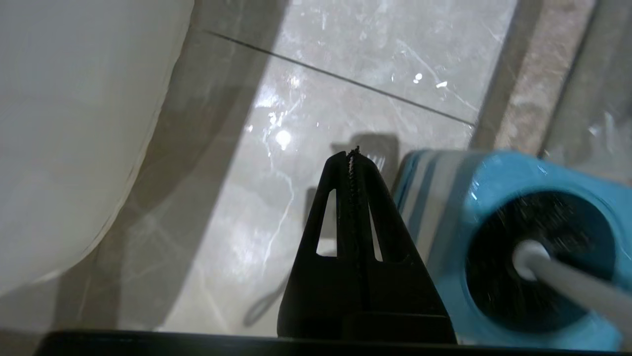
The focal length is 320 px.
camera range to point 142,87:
11.3 in
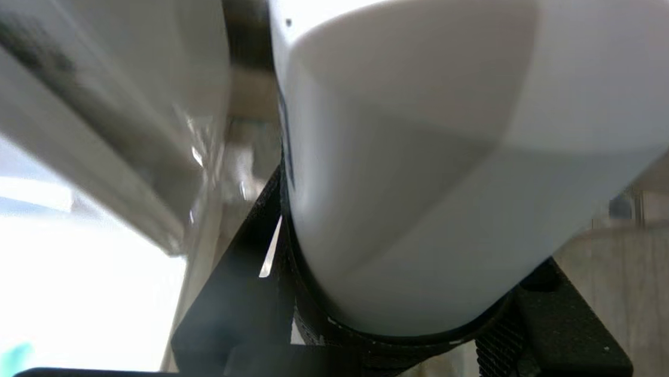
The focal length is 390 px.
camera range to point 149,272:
15.6 in
